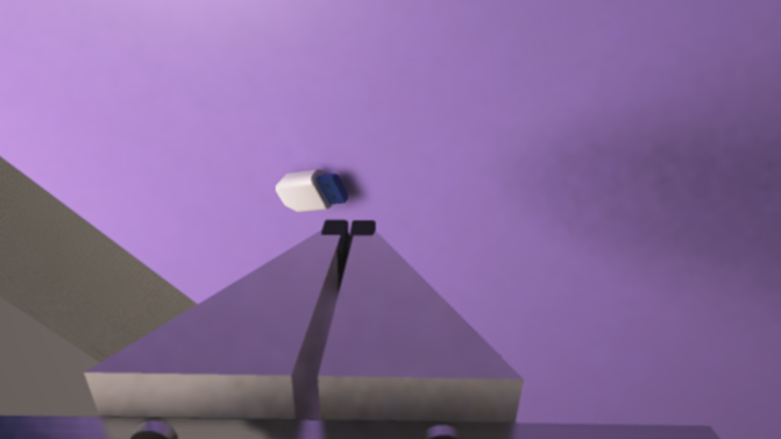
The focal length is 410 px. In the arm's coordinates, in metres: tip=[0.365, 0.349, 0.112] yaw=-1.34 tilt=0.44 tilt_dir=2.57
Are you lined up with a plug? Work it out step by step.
Plug: at (311, 190)
Where the gripper would land: (409, 139)
Gap right in the picture: about -0.038 m
Gap up in the picture: about -0.028 m
Picture right, in the arm's axes = (cos(yaw), sin(yaw)) = (cos(-1.34), sin(-1.34)) = (0.229, -0.973)
Picture up, in the arm's axes = (-sin(yaw), cos(yaw)) = (0.973, 0.229)
Move = gap right * picture right + gap up * picture up = -0.038 * (0.229, -0.973) + (-0.028) * (0.973, 0.229) = (-0.036, 0.031) m
Goal = tip + move = (0.365, 0.349) + (-0.036, 0.031) = (0.329, 0.380) m
Distance to move = sqrt((-0.036)^2 + 0.031^2) = 0.048 m
Lined up (within 0.02 m)? 0.048 >= 0.02, so no
